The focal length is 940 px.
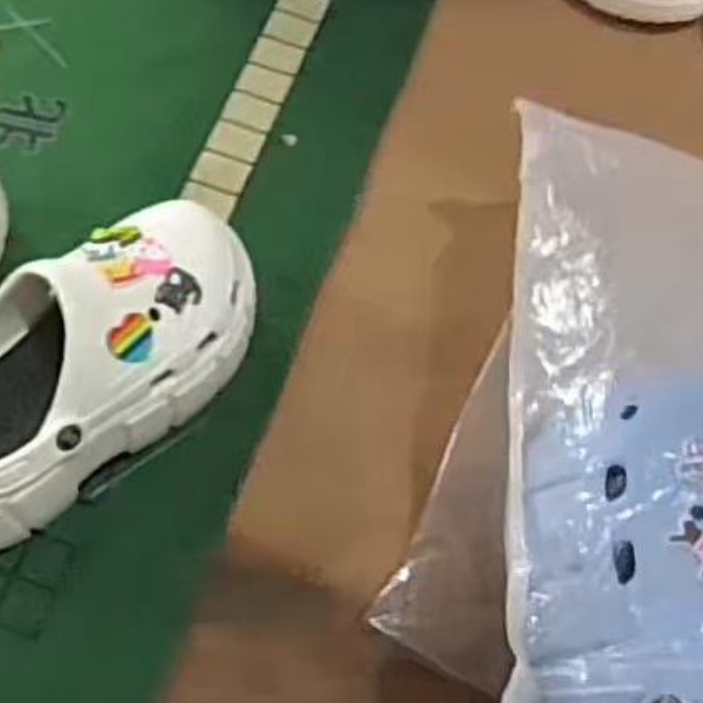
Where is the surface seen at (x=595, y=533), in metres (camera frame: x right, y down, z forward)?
(0.102, 0.077, 0.397)

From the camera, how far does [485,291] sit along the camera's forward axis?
61.0cm

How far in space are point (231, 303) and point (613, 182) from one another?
226mm

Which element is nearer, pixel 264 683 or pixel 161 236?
pixel 264 683

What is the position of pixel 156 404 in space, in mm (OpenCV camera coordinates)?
(-112, 31, 528)

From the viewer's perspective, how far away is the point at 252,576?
0.53m

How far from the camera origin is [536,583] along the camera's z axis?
39.9cm

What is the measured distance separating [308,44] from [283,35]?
2.0 cm

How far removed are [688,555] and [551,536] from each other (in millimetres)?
56

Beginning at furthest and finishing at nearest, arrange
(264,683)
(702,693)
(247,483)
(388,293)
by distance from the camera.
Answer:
(388,293) > (247,483) > (264,683) > (702,693)

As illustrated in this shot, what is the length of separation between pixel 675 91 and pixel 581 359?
0.35 meters

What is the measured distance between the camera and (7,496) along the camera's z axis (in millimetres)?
475

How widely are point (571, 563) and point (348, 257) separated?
301 millimetres

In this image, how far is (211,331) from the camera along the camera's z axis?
0.55 meters

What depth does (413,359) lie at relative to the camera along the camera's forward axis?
575mm

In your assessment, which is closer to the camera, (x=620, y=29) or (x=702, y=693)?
(x=702, y=693)

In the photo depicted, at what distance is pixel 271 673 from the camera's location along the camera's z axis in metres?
0.49

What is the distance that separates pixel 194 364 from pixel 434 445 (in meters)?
0.15

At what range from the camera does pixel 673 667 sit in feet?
1.17

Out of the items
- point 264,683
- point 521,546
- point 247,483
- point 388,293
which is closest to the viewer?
point 521,546

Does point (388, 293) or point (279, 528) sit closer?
point (279, 528)

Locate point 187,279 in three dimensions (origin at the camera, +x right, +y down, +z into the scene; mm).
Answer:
(-95, -41, 541)

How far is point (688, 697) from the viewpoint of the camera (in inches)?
13.66
